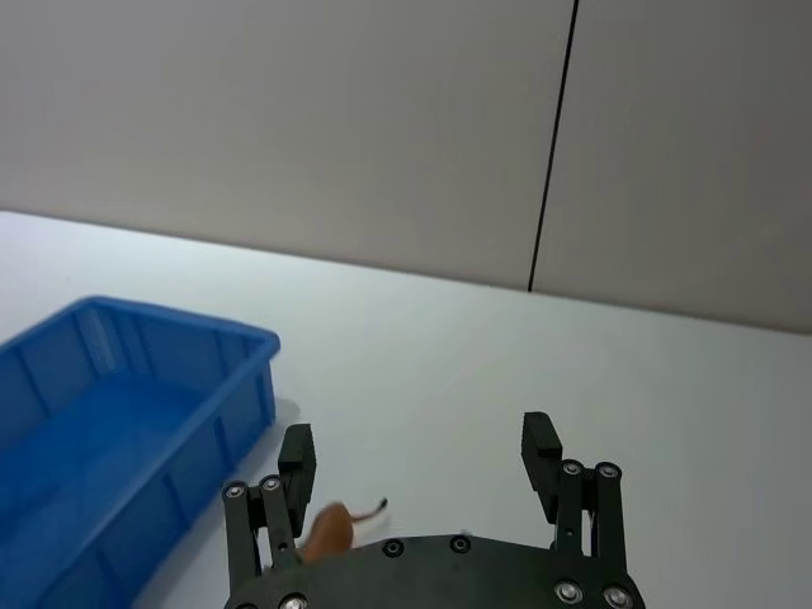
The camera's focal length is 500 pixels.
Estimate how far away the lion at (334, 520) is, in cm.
26.2
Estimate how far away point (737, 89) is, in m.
0.420
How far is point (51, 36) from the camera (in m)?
0.577
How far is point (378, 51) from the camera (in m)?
0.490
